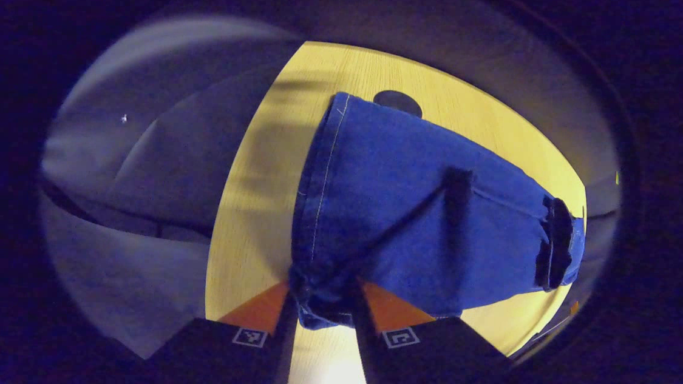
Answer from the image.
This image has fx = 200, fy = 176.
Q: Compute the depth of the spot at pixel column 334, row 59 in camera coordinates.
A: 16.0 cm.
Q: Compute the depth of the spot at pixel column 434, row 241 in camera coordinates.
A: 13.3 cm.
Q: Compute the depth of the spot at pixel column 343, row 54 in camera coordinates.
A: 16.3 cm.
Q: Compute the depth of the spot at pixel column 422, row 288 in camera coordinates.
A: 12.2 cm.
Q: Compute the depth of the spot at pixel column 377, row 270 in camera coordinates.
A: 12.1 cm.
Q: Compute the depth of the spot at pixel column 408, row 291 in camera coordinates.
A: 12.1 cm.
